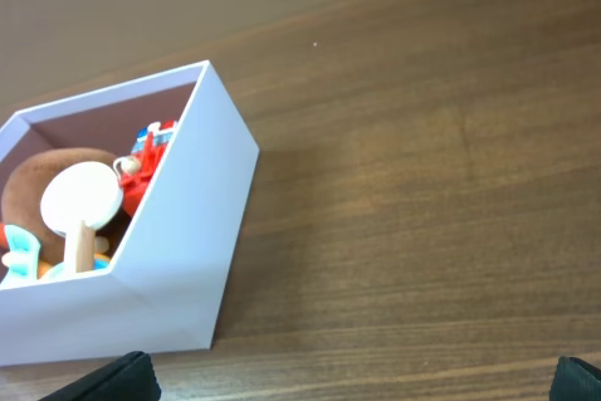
the brown plush toy offset from gripper (L/R) - 21.5cm to the left
lens-to-brown plush toy distance - 27.0cm
